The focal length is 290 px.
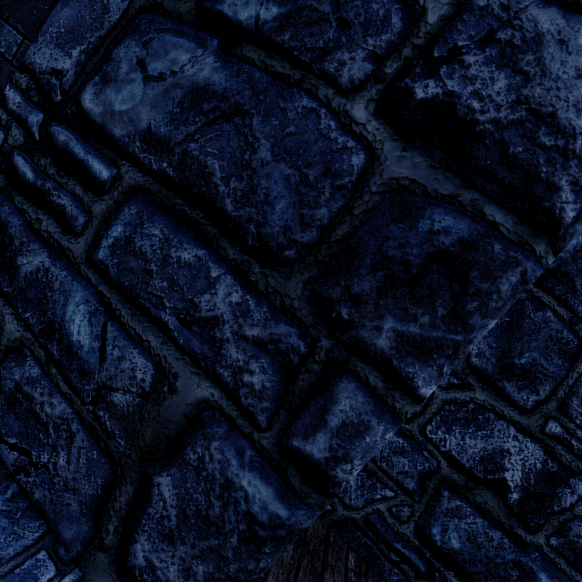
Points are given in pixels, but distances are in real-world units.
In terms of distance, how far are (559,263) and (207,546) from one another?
2908mm

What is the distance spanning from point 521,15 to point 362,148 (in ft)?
2.03

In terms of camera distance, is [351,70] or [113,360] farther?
[113,360]

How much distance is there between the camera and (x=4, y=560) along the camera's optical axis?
1.11 meters

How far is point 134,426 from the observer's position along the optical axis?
1.18m

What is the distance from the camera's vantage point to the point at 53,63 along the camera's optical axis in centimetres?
135

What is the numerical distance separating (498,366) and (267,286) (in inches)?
87.6

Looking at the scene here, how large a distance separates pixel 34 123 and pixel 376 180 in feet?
5.20

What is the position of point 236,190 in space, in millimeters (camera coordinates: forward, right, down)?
(1118, -208, -386)

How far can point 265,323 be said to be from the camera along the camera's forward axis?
1.07 meters

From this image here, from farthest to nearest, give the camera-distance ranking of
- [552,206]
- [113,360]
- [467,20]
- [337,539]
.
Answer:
1. [337,539]
2. [113,360]
3. [467,20]
4. [552,206]

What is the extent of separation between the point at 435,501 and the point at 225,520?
2.12 meters

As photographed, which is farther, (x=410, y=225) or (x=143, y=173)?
(x=143, y=173)

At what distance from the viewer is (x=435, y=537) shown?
237 centimetres

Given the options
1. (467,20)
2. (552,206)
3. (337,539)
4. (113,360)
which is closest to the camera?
(552,206)

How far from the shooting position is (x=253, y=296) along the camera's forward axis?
109cm

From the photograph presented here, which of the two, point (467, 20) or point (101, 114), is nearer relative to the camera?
point (467, 20)

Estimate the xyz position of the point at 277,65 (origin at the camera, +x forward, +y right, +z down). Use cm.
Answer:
(110, -5, -85)

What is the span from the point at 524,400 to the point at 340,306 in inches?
87.5

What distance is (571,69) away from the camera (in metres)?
0.89

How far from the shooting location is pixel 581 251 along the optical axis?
222cm

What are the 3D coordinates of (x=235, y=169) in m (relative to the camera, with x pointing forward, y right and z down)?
(1.12, -0.22, -0.47)

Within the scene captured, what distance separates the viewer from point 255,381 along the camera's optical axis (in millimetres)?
1073
